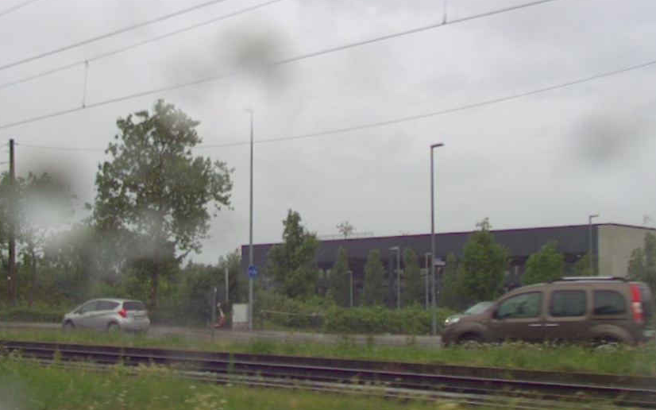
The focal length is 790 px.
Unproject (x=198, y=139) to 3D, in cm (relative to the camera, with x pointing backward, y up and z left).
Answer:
(-4115, 335, 675)

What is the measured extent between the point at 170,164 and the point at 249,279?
727cm

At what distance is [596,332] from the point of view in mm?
16743

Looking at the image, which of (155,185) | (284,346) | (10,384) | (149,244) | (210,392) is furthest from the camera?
(149,244)

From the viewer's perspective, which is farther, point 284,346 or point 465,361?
point 284,346

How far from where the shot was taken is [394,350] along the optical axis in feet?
50.9

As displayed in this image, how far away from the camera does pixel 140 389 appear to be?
7.88 metres

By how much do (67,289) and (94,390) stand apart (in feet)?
184

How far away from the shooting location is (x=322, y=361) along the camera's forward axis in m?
15.3

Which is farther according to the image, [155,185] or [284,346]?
[155,185]

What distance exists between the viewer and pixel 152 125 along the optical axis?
4147cm

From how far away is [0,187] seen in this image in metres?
54.8

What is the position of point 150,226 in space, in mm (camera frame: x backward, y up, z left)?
(-38612, -985, 8807)

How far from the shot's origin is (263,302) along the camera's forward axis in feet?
136

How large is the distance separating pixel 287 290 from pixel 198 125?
12.3 m

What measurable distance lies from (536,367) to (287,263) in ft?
120

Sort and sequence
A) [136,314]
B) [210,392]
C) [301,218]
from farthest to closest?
[301,218] > [136,314] > [210,392]

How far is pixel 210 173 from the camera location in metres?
41.6

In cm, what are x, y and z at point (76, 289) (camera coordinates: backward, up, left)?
(-6065, -643, 1995)

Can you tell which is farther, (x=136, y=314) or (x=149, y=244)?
(x=149, y=244)

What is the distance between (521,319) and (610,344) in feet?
11.3

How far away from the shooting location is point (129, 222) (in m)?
41.4

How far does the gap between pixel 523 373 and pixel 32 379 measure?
822 cm
